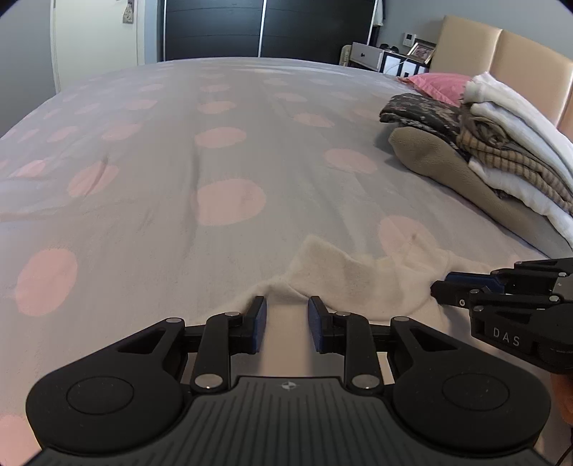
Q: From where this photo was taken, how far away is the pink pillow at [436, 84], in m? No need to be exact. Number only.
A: 0.85
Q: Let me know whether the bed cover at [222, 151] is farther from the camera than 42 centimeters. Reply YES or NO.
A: NO
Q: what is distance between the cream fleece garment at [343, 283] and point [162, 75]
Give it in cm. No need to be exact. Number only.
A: 86
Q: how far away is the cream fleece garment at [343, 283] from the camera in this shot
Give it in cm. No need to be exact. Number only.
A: 18
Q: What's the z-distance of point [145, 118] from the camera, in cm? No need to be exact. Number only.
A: 39
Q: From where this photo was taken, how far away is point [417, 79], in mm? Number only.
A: 946
